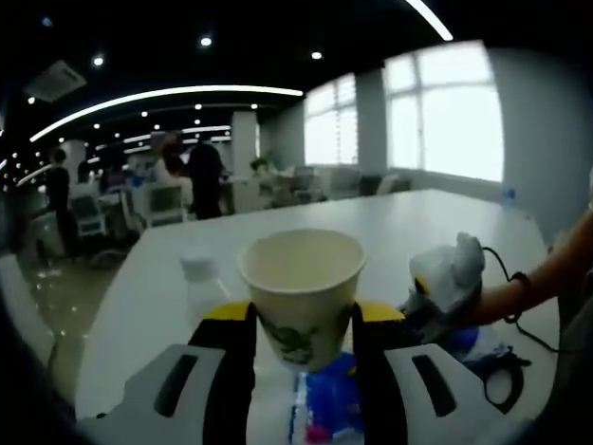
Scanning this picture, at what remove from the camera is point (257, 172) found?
3.21 meters

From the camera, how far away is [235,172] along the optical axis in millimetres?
5129

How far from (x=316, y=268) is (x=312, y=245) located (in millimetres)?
15

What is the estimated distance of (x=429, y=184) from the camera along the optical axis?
2.12 m

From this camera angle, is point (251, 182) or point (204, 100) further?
point (204, 100)

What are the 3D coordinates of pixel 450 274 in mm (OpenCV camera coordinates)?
(136, 48, 137)

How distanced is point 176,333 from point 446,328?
0.36 meters

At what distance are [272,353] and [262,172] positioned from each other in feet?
10.46

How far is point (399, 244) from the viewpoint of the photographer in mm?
549

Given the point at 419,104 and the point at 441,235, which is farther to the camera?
the point at 419,104

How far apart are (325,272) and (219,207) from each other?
8.637 ft

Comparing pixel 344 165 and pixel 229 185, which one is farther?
pixel 344 165

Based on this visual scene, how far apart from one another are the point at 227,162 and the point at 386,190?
483.6 centimetres

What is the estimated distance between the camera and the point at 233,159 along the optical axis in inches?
200.72

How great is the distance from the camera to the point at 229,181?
2779mm

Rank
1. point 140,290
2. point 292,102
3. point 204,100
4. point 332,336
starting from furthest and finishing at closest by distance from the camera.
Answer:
point 292,102
point 204,100
point 140,290
point 332,336

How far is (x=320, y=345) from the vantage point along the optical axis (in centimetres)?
9.4

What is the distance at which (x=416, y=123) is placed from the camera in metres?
2.06

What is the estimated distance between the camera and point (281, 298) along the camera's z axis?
0.08 meters

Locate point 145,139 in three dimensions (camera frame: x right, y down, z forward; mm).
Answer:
(-4108, -2185, 3979)

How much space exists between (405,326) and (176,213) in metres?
2.32

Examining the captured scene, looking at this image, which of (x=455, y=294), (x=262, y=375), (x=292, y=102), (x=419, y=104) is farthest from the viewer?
(x=292, y=102)

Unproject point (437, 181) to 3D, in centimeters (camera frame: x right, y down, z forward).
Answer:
(173.6, -49.3, 200.2)
